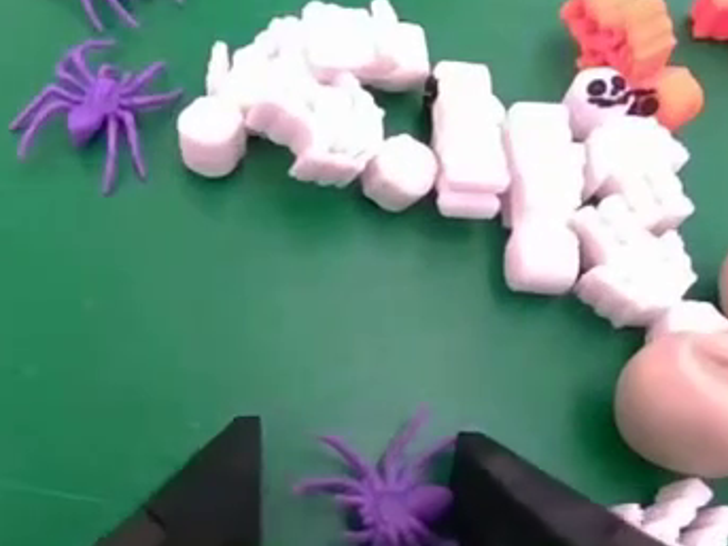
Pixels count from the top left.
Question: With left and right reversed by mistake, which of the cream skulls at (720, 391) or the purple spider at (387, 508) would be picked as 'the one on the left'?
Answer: The cream skulls.

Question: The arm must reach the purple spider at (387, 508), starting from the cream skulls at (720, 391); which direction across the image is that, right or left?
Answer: Left.

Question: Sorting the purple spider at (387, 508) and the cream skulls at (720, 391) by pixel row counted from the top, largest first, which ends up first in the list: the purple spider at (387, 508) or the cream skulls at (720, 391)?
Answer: The purple spider.

